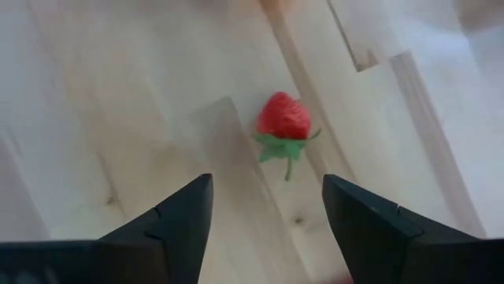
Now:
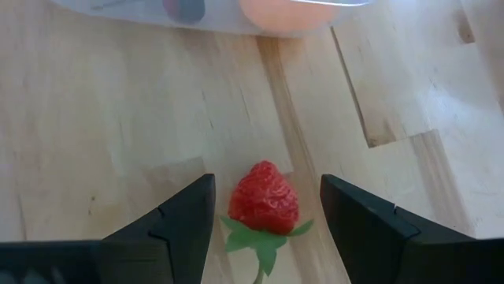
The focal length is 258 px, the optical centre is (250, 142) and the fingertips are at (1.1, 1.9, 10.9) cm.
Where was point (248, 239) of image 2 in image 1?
[277, 146]
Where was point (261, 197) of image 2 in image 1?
[282, 114]
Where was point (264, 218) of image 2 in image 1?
[286, 129]
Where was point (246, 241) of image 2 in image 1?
[275, 148]
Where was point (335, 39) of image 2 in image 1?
out of view
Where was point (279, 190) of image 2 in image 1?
[294, 109]
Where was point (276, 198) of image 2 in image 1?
[293, 114]
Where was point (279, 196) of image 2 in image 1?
[295, 112]
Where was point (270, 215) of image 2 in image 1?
[290, 126]
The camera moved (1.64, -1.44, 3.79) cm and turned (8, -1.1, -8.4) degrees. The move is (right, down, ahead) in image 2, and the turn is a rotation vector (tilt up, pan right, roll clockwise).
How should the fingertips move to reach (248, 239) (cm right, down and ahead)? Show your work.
In image 1: (277, 146)
Lens distortion: small
With the camera's turn undone = (277, 146) rotated by (-8, 1.1, 8.4) degrees = (279, 187)
Parallax in y = 187 - 239 = -52 px
Pixels from centre = 187 - 142 = 45 px
Depth = (focal length * move down - pixels from centre * move ahead) / parallax = (258 * (-1.44) - 45 * 3.79) / (-52) = (-371.52 - 170.55) / (-52) = -542.07 / (-52) = 10.4 cm
Right of the camera = (x - centre x) * depth / focal length = (248 - 250) * 10.4 / 258 = -0.1 cm
Down from the camera = (y - centre y) * depth / focal length = (239 - 142) * 10.4 / 258 = 3.9 cm
Offset = (right, down, depth) - fingertips = (-0.1, 3.9, 10.4) - (1.1, 1.9, 10.9) = (-1.2, 2.0, -0.5) cm
Between the fingers? maybe
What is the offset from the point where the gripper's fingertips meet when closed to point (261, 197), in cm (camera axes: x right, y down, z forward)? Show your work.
In image 1: (282, 114)
Lens distortion: small
With the camera's turn undone = (282, 114) rotated by (-8, 1.1, 8.4) degrees = (288, 155)
Parallax in y = 155 - 197 = -42 px
Pixels from centre = 155 - 142 = 13 px
Depth = (focal length * move down - pixels from centre * move ahead) / parallax = (258 * (-1.44) - 13 * 3.79) / (-42) = (-371.52 - 49.27) / (-42) = -420.79 / (-42) = 10.0 cm
Right of the camera = (x - centre x) * depth / focal length = (261 - 250) * 10.0 / 258 = 0.4 cm
Down from the camera = (y - centre y) * depth / focal length = (197 - 142) * 10.0 / 258 = 2.1 cm
Offset = (right, down, depth) - fingertips = (0.4, 2.1, 10.0) - (1.1, 1.9, 10.9) = (-0.7, 0.2, -0.9) cm
Between the fingers? yes
